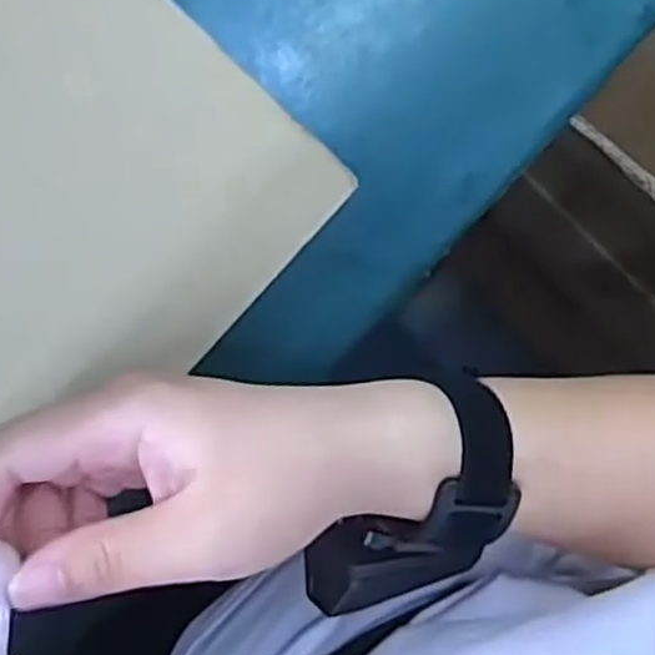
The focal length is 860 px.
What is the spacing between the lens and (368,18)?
0.381 m

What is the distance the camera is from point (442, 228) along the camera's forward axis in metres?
0.394

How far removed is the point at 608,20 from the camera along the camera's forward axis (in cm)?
39.8

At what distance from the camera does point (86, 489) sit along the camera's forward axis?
1.017ft

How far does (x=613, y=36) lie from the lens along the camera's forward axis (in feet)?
1.308

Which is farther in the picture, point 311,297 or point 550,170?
point 550,170

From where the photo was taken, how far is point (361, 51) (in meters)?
0.382

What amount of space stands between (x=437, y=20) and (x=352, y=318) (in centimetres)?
14.0

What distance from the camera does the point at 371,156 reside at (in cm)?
38.8

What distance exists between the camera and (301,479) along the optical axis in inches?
10.47

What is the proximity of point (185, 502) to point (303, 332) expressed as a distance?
14.1 cm

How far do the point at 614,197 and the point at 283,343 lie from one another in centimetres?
33.5

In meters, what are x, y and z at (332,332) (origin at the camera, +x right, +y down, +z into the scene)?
(0.002, 0.002, 0.386)

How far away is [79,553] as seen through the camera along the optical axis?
0.252 m

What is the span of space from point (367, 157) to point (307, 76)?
4.5 centimetres

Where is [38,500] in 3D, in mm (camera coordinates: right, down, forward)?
(-98, 58, 291)

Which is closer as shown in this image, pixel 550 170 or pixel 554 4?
pixel 554 4

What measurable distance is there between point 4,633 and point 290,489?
0.290 ft

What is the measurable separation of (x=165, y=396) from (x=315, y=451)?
50 mm

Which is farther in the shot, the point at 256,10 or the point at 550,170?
the point at 550,170

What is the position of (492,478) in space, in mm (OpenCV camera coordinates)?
(57, 52, 301)
